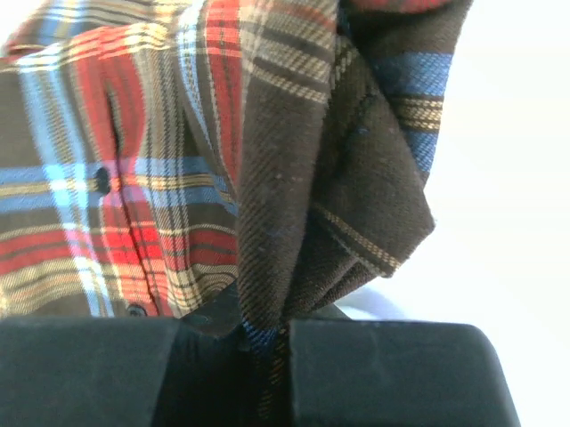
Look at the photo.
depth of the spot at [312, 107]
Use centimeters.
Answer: 7.3 centimeters
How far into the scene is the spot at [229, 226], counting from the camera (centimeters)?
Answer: 15.6 centimeters
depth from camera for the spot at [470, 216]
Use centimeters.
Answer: 41.2 centimeters
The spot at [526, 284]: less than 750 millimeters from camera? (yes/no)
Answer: Yes
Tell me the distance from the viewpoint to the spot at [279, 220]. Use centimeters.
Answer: 7.7 centimeters
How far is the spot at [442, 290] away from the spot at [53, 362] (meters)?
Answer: 0.482 meters
